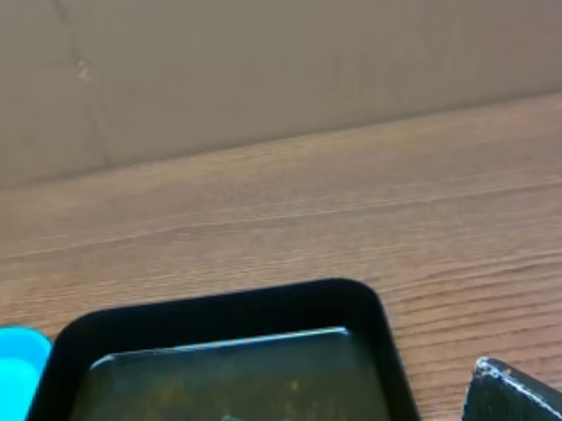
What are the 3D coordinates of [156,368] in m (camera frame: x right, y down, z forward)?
(-0.077, 0.097, 0.352)

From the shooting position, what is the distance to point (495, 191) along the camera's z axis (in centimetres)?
48.2

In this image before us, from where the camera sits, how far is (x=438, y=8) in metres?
0.562

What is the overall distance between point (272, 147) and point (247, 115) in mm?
43

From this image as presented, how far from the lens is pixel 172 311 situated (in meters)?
0.347

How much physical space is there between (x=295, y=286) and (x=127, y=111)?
33.1cm

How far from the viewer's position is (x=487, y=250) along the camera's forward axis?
16.49 inches

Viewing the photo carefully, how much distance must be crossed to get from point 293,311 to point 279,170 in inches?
9.34

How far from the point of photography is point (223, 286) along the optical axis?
42.1cm

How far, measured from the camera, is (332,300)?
0.349 metres

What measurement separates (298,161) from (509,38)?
0.231 m

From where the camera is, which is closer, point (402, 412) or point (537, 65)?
point (402, 412)

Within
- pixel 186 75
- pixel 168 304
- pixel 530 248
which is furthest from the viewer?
pixel 186 75

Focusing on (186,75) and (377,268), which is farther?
(186,75)

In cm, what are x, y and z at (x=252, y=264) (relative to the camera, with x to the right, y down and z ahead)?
(-2.3, 4.1, 44.1)

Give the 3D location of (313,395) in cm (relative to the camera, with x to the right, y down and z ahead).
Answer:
(1.6, 9.9, 32.3)

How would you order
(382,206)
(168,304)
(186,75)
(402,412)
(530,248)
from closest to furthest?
(402,412) → (168,304) → (530,248) → (382,206) → (186,75)

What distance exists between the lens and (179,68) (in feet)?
1.869

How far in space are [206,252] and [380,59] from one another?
0.881ft

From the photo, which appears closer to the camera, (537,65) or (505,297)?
(505,297)

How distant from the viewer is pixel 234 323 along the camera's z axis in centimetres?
35.4

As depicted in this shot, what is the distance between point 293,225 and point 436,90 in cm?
23.4

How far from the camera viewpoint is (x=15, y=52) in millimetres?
545
